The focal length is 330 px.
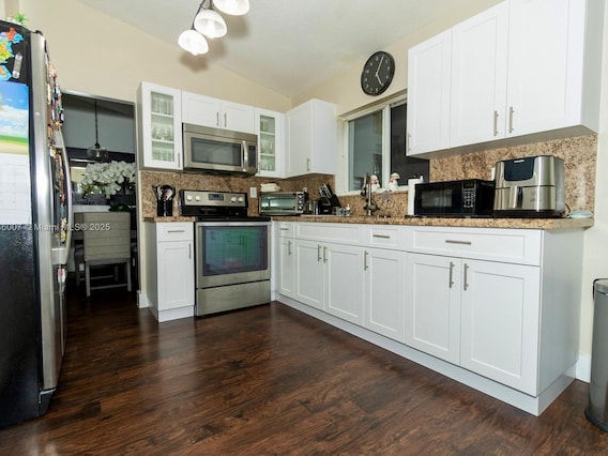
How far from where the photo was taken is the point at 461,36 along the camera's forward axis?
2.09 m

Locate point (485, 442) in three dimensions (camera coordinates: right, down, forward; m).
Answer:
(0.79, 0.93, 1.39)

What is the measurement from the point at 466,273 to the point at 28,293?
88.1 inches

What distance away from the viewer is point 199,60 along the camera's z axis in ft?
12.4

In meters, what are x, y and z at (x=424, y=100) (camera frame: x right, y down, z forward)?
(0.89, -0.94, 2.36)

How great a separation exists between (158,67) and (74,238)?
247 centimetres

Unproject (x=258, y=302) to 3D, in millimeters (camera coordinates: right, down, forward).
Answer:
(-475, 785, 3459)

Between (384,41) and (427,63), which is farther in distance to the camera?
(384,41)

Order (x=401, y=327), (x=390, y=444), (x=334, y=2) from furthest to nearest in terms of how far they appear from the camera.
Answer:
(x=334, y=2), (x=401, y=327), (x=390, y=444)

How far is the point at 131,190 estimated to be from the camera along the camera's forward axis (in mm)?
5043

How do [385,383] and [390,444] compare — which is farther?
[385,383]

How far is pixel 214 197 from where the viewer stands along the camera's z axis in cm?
356

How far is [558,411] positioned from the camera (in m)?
1.61

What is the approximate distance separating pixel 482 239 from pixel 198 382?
5.90ft

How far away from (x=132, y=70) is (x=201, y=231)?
1901 mm

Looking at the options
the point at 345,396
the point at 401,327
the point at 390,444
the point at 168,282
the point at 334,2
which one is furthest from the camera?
the point at 168,282

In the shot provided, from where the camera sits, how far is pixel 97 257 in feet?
13.2

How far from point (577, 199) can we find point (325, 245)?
69.6 inches

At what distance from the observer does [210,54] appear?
145 inches

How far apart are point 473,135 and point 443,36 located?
28.7 inches

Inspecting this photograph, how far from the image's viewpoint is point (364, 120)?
356 cm

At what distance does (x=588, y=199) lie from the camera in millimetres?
1860

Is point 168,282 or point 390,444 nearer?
point 390,444
